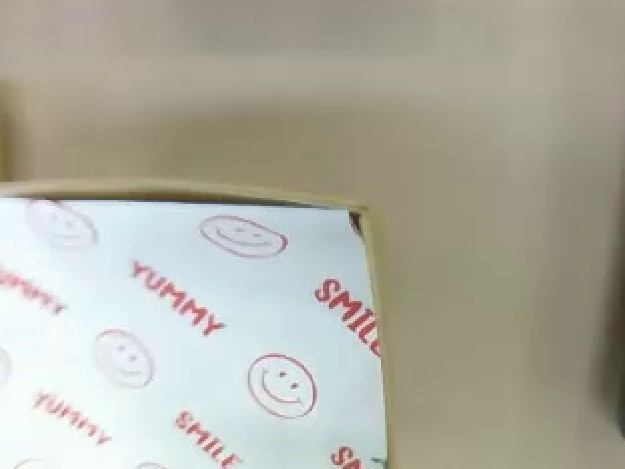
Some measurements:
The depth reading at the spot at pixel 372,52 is 28.3 centimetres.
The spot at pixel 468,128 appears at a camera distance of 28.7 centimetres.
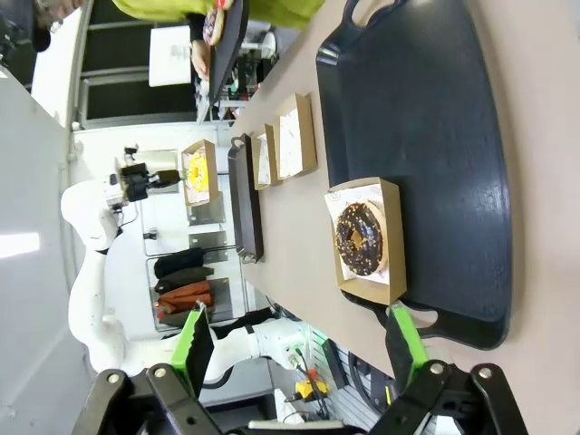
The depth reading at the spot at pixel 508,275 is 22.9 centimetres.
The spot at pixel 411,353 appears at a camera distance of 9.9 centimetres.
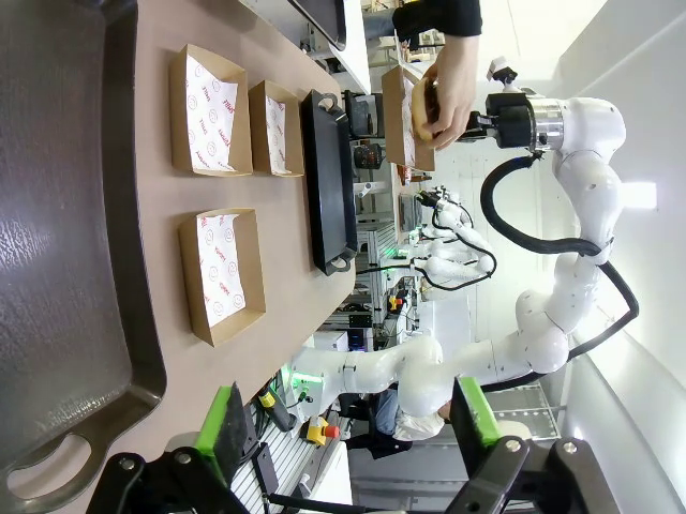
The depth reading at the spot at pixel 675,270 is 188.1 centimetres.
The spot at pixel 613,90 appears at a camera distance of 245.3 centimetres.
